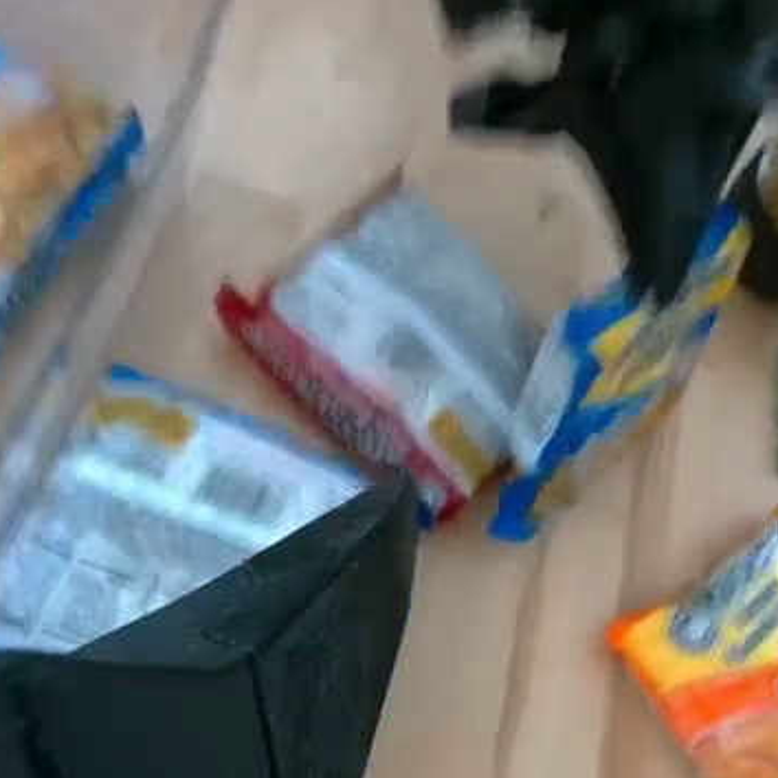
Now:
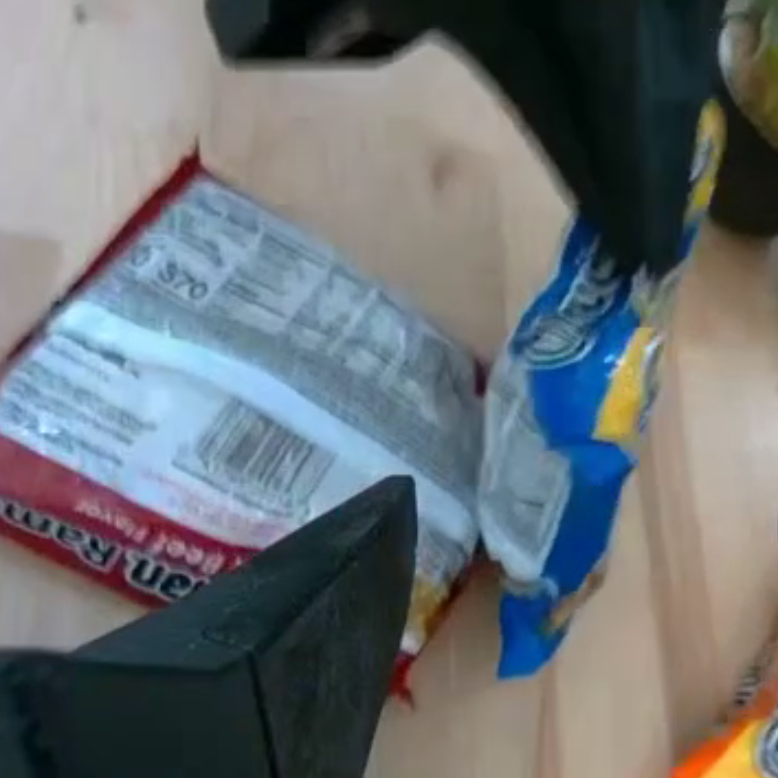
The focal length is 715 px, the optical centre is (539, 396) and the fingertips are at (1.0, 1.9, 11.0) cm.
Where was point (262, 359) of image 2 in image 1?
[420, 302]
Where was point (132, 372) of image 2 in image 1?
[348, 295]
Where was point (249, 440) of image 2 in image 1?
[403, 348]
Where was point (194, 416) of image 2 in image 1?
[377, 327]
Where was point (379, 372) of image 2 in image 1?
[484, 325]
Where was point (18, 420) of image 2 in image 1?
[286, 309]
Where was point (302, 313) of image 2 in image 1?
[445, 281]
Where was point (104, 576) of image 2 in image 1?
[309, 409]
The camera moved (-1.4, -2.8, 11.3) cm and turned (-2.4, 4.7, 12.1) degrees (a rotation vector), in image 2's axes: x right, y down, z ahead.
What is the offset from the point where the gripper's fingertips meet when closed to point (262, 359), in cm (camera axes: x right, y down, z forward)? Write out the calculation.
In image 1: (420, 302)
Lens distortion: small
With the camera's turn undone = (420, 302) rotated by (2.4, -4.7, -12.1) degrees = (337, 304)
Disparity in x = 337 − 262 = 75 px
Pixels from centre = 337 − 539 = -202 px
Depth = (focal length × move right − pixels from centre × move ahead) ÷ disparity = (715 × (-1.4) − (-202) × 11.3) ÷ 75 = (-1001 − (-2282.6)) ÷ 75 = 1281.6 ÷ 75 = 17.1 cm
Right of the camera = (x − centre x) × depth ÷ focal length = (262 − 539) × 17.1 ÷ 715 = -6.6 cm
Down from the camera = (y − centre y) × depth ÷ focal length = (359 − 396) × 17.1 ÷ 715 = -0.9 cm
Offset = (right, down, depth) − fingertips = (-6.6, -0.9, 17.1) − (1.0, 1.9, 11.0) = (-7.6, -2.8, 6.1) cm
Between the fingers? no
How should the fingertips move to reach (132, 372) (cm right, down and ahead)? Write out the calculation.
In image 1: (348, 295)
Lens distortion: small
With the camera's turn undone = (348, 295) rotated by (2.4, -4.7, -12.1) degrees = (262, 311)
Disparity in x = 262 − 132 = 130 px
Pixels from centre = 262 − 539 = -277 px
Depth = (focal length × move right − pixels from centre × move ahead) ÷ disparity = (715 × (-1.4) − (-277) × 11.3) ÷ 130 = (-1001 − (-3130.1)) ÷ 130 = 2129.1 ÷ 130 = 16.4 cm
Right of the camera = (x − centre x) × depth ÷ focal length = (132 − 539) × 16.4 ÷ 715 = -9.3 cm
Down from the camera = (y − centre y) × depth ÷ focal length = (372 − 396) × 16.4 ÷ 715 = -0.6 cm
Offset = (right, down, depth) − fingertips = (-9.3, -0.6, 16.4) − (1.0, 1.9, 11.0) = (-10.3, -2.5, 5.4) cm
Between the fingers? no
